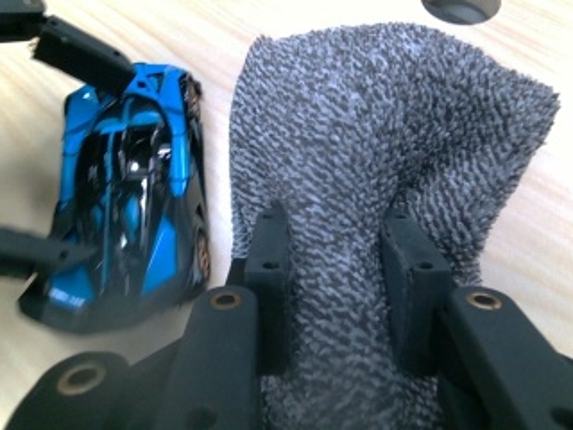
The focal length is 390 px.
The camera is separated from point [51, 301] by 5.9 inches.
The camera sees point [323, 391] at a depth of 3.1 inches.
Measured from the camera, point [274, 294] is 2.7 inches away.
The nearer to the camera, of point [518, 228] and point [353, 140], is point [353, 140].
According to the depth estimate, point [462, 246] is 3.7 inches from the camera.
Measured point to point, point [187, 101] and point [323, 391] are 6.4 inches apart.
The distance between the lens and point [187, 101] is 7.8 inches.
